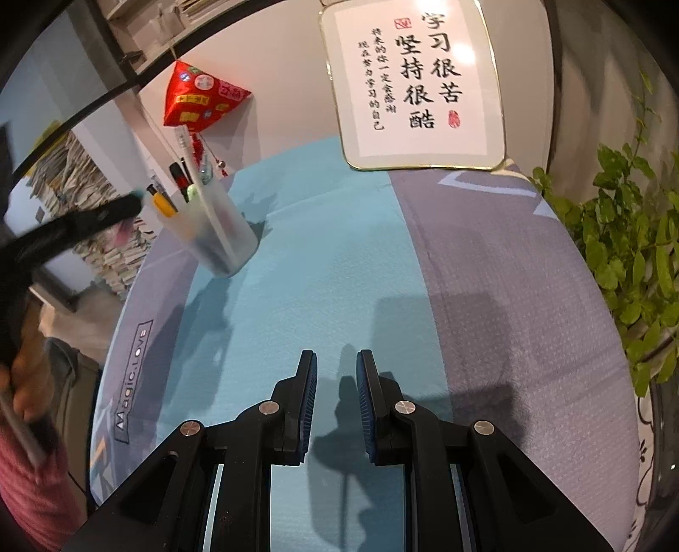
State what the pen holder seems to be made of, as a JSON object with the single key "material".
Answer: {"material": "translucent plastic"}
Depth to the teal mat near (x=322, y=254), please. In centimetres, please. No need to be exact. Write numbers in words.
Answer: twenty-four centimetres
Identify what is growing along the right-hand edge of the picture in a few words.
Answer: A leafy green plant
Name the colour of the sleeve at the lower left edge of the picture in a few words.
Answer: Pink
